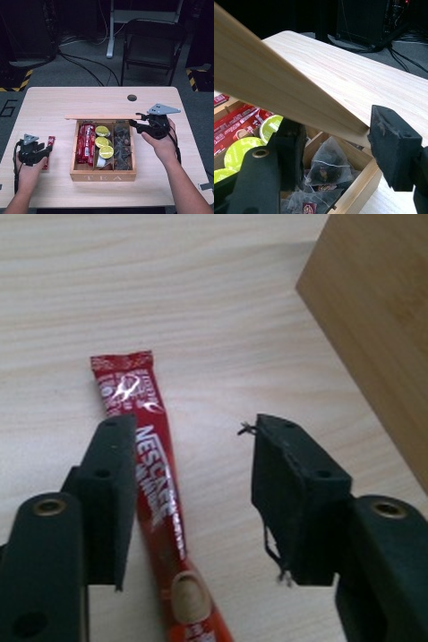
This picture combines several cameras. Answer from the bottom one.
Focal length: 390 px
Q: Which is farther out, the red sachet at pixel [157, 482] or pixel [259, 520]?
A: pixel [259, 520]
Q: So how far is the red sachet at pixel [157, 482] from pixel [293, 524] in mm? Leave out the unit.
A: 55
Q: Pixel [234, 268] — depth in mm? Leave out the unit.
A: 226
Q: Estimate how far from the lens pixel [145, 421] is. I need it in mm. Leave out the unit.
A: 140
